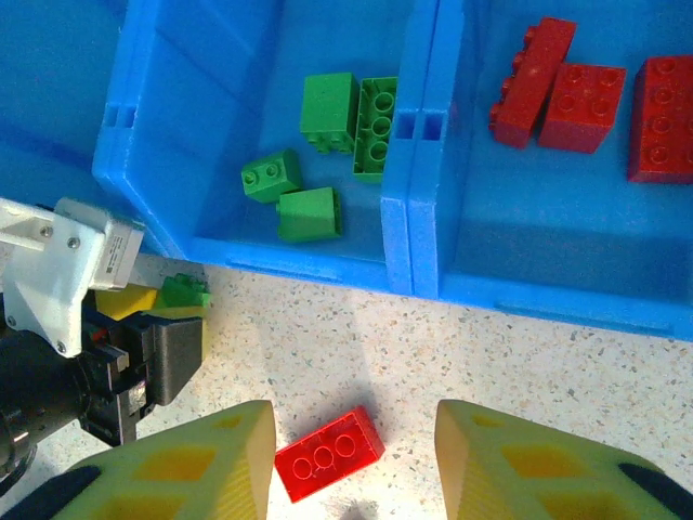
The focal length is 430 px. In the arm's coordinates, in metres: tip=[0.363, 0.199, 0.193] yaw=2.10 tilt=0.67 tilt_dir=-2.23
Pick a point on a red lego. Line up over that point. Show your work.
Red lego: pixel (327, 453)
Where the gripper would land: (436, 363)
Error right in the picture ~ -0.066 m
Error up in the picture ~ -0.053 m
Picture right, in the arm's axes = (cos(yaw), sin(yaw)) = (cos(2.10), sin(2.10)) = (-0.505, 0.863)
Picture up, in the arm's axes = (-sin(yaw), cos(yaw)) = (-0.863, -0.505)
Move = error right * picture right + error up * picture up = -0.066 * (-0.505, 0.863) + (-0.053) * (-0.863, -0.505) = (0.079, -0.030) m
New position = tip + move = (0.363, 0.199) + (0.079, -0.030) = (0.442, 0.169) m
Distance to move = sqrt(0.079**2 + (-0.030)**2) = 0.085 m
Already lined up (within 0.02 m)? 0.085 >= 0.02, so no
